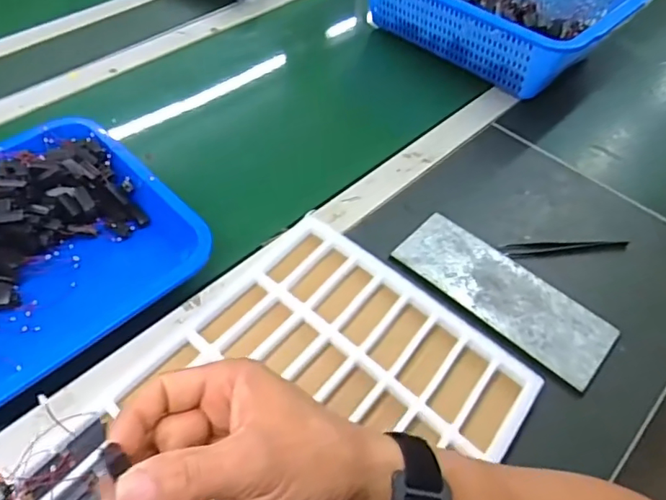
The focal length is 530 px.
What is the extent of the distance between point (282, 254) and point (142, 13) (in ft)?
1.68

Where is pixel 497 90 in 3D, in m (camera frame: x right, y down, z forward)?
(0.213, -0.207, 0.688)

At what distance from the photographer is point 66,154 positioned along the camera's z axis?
1.703 ft

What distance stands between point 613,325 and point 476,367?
140 millimetres

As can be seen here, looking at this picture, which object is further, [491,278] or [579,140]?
[579,140]

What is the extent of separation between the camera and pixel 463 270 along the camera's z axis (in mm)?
511

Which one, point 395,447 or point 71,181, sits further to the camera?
point 71,181

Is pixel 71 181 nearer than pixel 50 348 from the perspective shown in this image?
No

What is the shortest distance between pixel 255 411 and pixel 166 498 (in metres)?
0.06

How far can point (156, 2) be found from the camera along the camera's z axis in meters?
0.79

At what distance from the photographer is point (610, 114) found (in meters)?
1.39

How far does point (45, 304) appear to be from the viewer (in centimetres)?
46.5

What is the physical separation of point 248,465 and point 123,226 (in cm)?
33.9

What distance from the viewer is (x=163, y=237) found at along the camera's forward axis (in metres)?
0.51

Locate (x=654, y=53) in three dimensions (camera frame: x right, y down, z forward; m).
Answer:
(0.735, -0.450, 1.228)

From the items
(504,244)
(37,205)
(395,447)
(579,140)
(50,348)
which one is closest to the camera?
(395,447)

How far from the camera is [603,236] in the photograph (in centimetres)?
54.8

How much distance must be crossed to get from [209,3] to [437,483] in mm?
747

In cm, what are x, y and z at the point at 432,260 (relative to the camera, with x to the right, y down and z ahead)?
(9.5, 1.0, 51.8)

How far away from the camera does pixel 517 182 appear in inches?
23.48

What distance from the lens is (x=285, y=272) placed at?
1.595ft

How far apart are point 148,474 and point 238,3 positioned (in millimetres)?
713

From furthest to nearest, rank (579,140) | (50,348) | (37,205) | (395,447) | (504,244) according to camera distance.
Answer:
(579,140) → (504,244) → (37,205) → (50,348) → (395,447)
